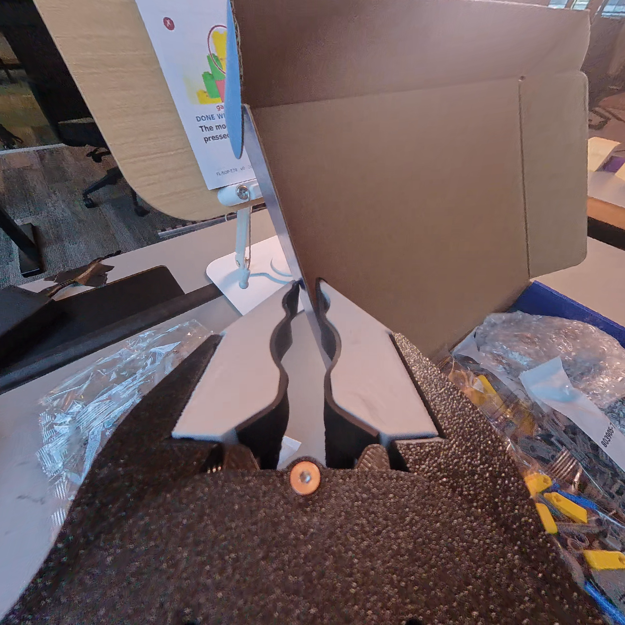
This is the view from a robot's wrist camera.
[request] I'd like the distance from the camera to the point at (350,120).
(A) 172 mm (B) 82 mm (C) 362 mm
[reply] (A) 172 mm
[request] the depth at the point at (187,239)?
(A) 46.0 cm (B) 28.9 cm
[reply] (A) 46.0 cm
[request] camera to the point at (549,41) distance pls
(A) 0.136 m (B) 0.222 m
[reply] (B) 0.222 m
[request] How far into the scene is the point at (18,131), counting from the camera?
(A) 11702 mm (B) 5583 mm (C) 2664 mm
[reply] (C) 2664 mm
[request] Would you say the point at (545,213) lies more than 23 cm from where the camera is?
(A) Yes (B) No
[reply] (A) Yes
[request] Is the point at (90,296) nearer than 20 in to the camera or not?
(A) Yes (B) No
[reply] (A) Yes
